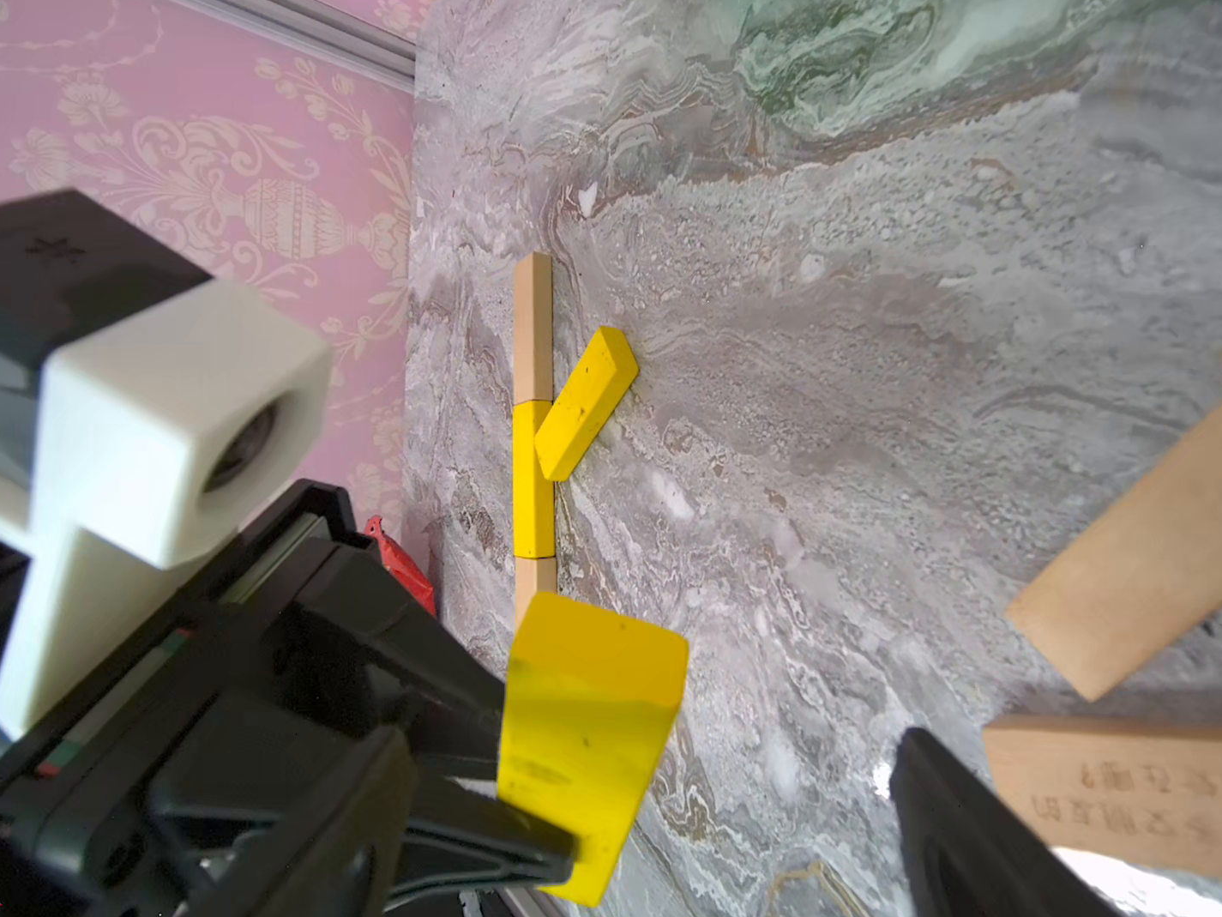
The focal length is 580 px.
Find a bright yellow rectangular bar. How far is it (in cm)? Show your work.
Pixel: (599, 667)
Opposite edges: (502, 726), (652, 776)
Apparent size = √((652 - 502)² + (776 - 726)²) = 158 px
Real size ≈ 2.9 cm
Depth = focal length × real size / apparent size = 580 × 2.9 / 158 = 10.6 cm
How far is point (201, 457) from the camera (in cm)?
7.8
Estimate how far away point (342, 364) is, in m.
0.665
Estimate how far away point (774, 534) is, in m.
0.223
